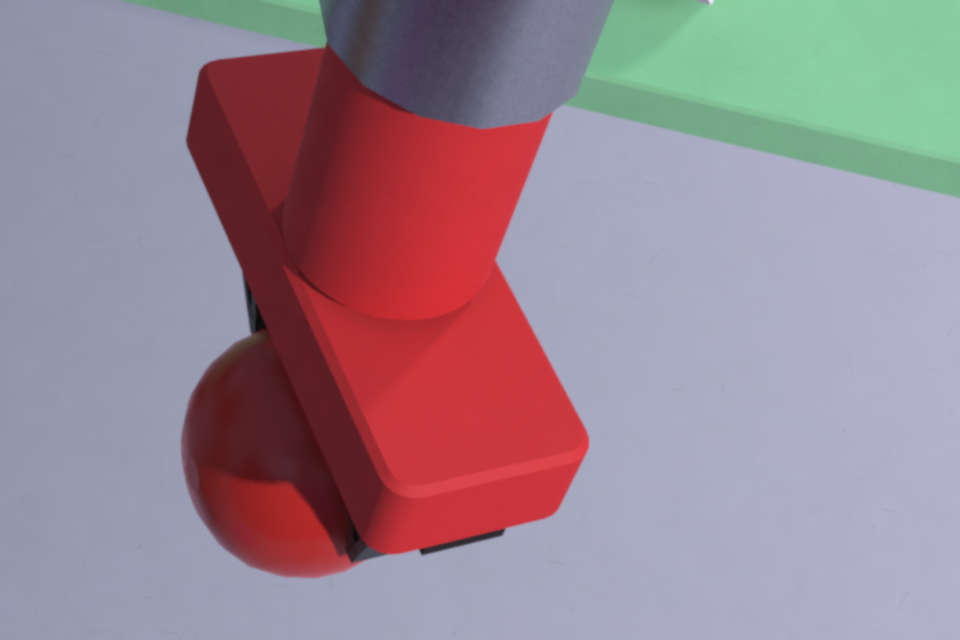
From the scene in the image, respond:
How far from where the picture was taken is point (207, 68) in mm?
479

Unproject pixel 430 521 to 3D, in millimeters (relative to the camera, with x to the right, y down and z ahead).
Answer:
(-11, 45, 425)

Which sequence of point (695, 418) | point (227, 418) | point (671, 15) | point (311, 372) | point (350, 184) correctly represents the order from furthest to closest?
point (695, 418) > point (671, 15) > point (227, 418) > point (311, 372) > point (350, 184)

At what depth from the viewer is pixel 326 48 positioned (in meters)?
0.408

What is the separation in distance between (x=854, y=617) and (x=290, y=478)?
1.318 metres

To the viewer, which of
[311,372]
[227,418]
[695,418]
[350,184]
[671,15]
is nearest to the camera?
[350,184]

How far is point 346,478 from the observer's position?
1.420 ft

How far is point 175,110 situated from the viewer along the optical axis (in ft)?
6.564

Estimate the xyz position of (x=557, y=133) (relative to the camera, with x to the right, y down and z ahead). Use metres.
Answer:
(0.081, -0.194, 1.995)

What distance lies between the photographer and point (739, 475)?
5.884 ft

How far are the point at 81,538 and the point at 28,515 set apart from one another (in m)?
0.056

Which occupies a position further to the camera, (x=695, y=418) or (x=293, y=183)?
(x=695, y=418)

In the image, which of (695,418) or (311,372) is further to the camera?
(695,418)

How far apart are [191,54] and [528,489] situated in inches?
65.74

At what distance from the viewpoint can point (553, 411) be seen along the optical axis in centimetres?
43.6

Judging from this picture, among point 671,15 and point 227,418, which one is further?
point 671,15

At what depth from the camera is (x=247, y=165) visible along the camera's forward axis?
461 millimetres

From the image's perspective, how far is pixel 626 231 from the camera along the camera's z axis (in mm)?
1933

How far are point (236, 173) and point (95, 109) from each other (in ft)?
5.196

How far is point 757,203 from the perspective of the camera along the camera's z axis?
1.954 meters

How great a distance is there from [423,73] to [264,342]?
14.3cm

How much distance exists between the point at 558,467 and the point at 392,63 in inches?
4.09

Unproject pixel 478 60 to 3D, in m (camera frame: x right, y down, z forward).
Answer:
(0.000, -0.051, 0.373)
